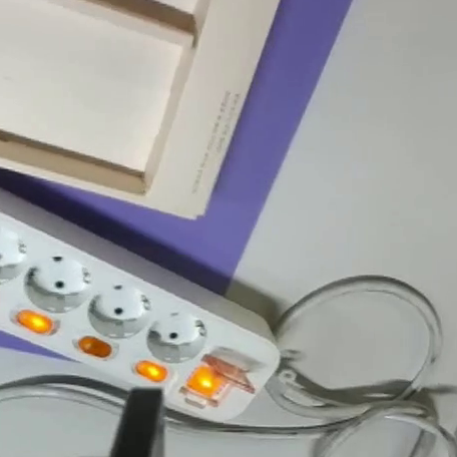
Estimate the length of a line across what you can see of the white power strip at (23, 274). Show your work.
True size ≈ 8.1 cm
Edges: (0, 329), (49, 214)
Size in the image = √((49 − 0)² + (329 − 214)²) = 125 px
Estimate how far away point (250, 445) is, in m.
0.597
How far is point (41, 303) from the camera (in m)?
0.463
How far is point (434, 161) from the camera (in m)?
0.486
